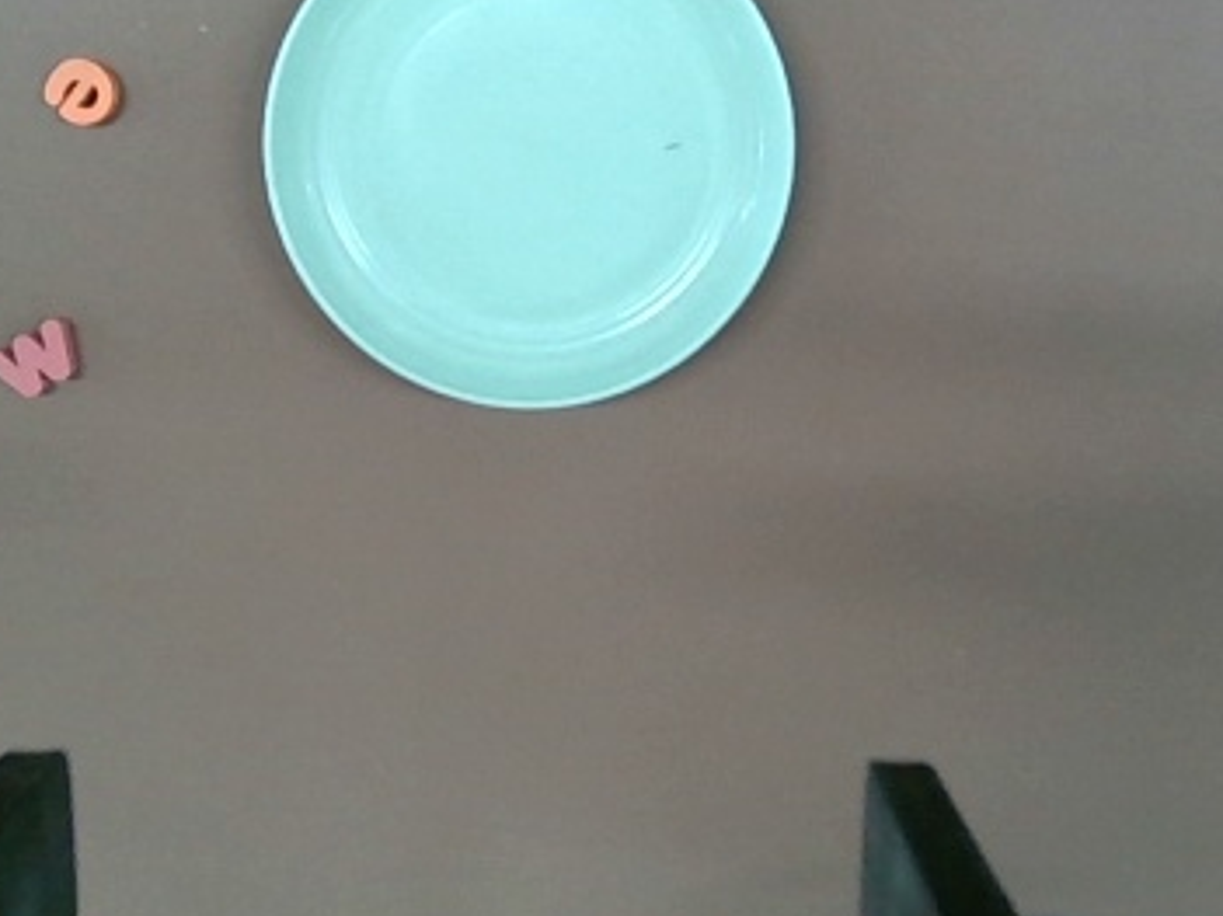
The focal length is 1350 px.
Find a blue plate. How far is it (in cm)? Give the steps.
Position in the image: (527, 95)
Opposite edges: (266, 142), (792, 142)
Size in the image = 792 - 266 = 526 px
Physical size ≈ 19.7 cm
Depth = focal length · physical size / size in the image = 1350 · 19.7 / 526 = 50.6 cm
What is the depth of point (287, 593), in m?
0.573
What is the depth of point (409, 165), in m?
0.525
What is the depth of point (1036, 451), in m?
0.554
